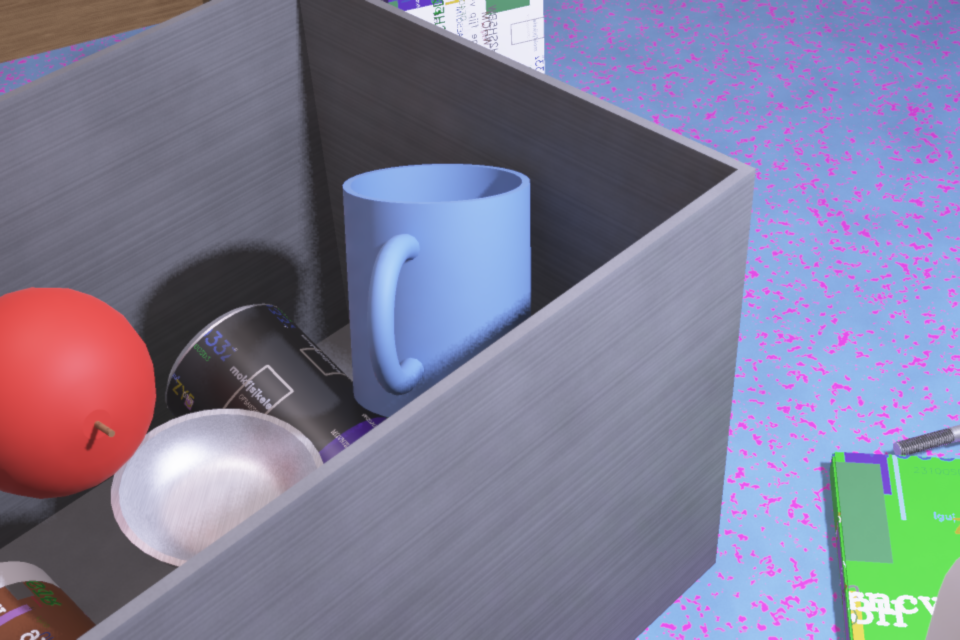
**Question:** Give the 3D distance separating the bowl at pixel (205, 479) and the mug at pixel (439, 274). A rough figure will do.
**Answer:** As the crow flies, the bowl at pixel (205, 479) to the mug at pixel (439, 274) is 13 centimetres.

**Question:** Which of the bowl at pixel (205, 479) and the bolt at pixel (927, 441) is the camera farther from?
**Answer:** Looking at the bowl at pixel (205, 479) and the bolt at pixel (927, 441), the one further back is the bolt.

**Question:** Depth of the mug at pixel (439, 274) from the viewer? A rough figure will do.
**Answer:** Along the camera's viewing axis, the mug at pixel (439, 274) is 50 centimetres out.

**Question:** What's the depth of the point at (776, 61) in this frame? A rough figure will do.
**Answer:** Seen from the camera, the point at (776, 61) lies at a depth of 95 centimetres.

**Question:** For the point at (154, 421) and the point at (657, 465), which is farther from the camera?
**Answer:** In terms of distance to the camera, between the point at (154, 421) and the point at (657, 465) the larger belongs to the point at (154, 421).

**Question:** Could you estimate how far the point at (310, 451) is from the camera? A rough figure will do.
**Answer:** From where the picture was taken, the point at (310, 451) is about 52 centimetres away.

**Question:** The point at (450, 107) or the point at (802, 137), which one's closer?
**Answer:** Looking at the point at (802, 137) and the point at (450, 107), the camera sits closer to the point at (450, 107).

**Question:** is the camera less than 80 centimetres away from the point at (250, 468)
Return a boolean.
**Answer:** true

